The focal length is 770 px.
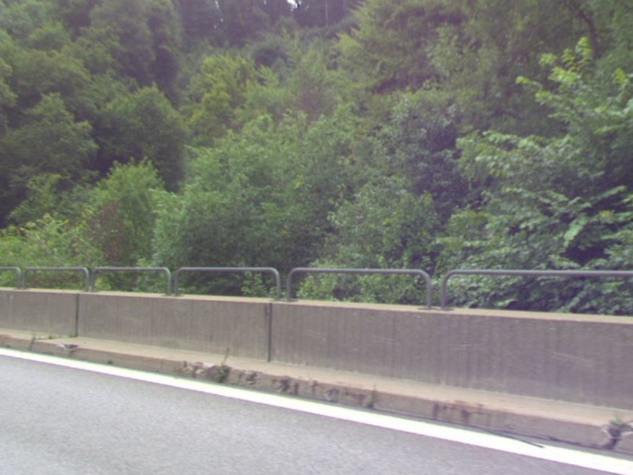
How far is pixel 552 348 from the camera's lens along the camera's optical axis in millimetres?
6451

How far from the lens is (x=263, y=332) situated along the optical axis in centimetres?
956

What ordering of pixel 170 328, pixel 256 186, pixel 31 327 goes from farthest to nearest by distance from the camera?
pixel 256 186 > pixel 31 327 > pixel 170 328

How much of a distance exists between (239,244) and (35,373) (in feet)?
64.5

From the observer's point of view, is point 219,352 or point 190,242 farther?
point 190,242

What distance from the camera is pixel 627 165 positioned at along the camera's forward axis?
1239 cm

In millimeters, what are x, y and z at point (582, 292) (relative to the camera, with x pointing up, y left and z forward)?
(-826, -4075, 11318)

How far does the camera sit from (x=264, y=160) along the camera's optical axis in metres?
32.2

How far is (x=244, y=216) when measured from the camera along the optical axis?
30695 mm

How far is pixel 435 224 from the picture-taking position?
1727 centimetres

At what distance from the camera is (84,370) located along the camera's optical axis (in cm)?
1088

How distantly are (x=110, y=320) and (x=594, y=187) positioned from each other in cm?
811

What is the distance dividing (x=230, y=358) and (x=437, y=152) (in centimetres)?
1065

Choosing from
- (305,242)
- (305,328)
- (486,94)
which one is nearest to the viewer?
(305,328)

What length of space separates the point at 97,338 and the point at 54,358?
0.71 metres

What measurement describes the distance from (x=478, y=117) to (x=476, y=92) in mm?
1246

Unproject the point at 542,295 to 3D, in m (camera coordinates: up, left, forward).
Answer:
(-0.93, -3.71, 12.25)

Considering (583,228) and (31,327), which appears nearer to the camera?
(583,228)

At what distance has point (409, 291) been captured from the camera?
16.6m

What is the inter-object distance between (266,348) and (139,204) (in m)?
37.1

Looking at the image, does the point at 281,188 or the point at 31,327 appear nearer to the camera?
the point at 31,327

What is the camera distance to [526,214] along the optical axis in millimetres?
13818

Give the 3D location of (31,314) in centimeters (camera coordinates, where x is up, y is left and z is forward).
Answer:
(-132, 488, 1443)
